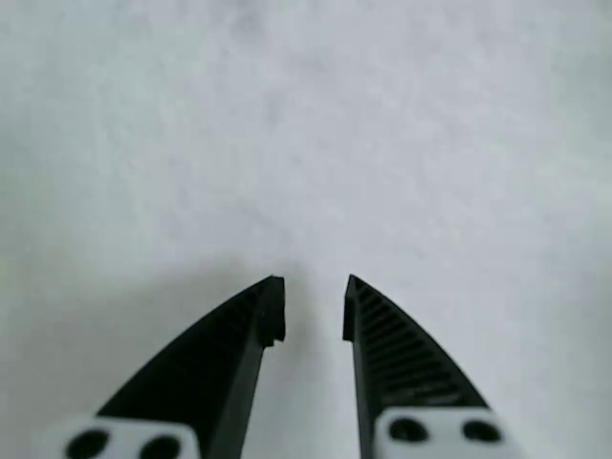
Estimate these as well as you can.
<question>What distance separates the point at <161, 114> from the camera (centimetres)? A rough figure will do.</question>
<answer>15 cm.</answer>
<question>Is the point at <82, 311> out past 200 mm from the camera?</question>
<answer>Nope.</answer>
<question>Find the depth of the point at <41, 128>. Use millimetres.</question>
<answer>152 mm.</answer>
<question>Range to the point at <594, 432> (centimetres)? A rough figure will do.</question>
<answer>15 cm.</answer>
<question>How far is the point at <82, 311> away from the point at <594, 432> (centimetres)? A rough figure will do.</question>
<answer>18 cm.</answer>
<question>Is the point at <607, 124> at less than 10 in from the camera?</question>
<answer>Yep.</answer>
